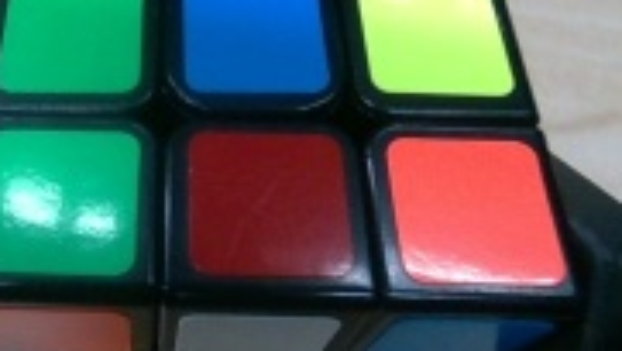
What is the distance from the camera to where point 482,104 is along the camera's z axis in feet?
0.24

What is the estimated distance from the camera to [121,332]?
0.07 meters

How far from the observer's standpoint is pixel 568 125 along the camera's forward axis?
0.19 m

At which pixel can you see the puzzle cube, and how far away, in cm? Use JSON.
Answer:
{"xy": [259, 98], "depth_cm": 7.0}

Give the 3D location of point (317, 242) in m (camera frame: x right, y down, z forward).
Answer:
(0.000, 0.006, 0.065)

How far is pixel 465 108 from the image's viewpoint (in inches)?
2.92

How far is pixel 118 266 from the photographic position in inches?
2.41

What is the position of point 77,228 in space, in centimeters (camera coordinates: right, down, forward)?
(-2.0, 0.5, 6.2)

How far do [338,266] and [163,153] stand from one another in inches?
0.73

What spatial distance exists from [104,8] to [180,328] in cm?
3.2

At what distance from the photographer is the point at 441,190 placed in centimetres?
7.0

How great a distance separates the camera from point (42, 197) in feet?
0.20

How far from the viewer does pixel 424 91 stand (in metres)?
0.07

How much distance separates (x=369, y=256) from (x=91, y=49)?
0.03 metres

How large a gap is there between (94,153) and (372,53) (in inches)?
1.13
